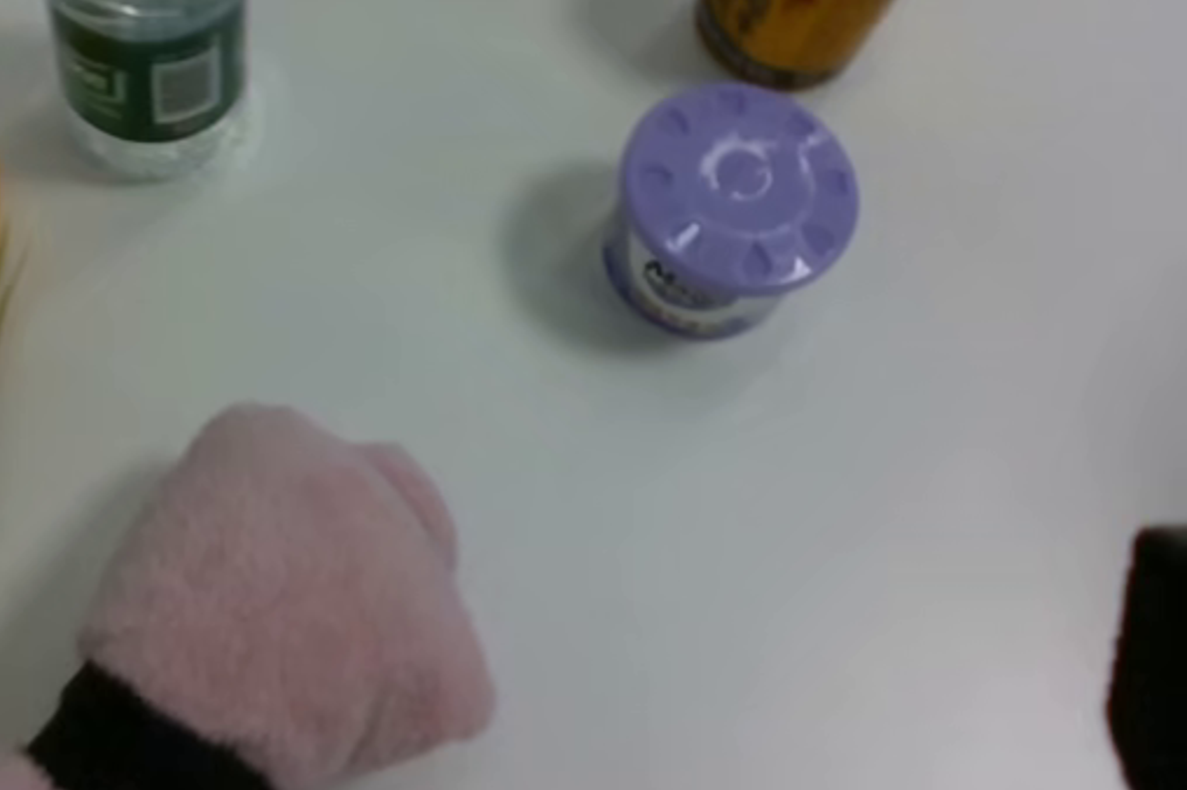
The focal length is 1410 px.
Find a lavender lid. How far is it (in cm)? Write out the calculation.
Pixel: (737, 185)
Opposite edges: (633, 136), (846, 243)
Size in the image = √((846 − 633)² + (243 − 136)²) = 238 px
Physical size ≈ 7.3 cm
Distance = focal length × physical size ÷ size in the image = 1410 × 7.3 ÷ 238 = 43.2 cm
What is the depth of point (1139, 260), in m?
0.511
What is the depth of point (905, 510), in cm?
44.9
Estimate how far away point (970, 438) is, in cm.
46.6
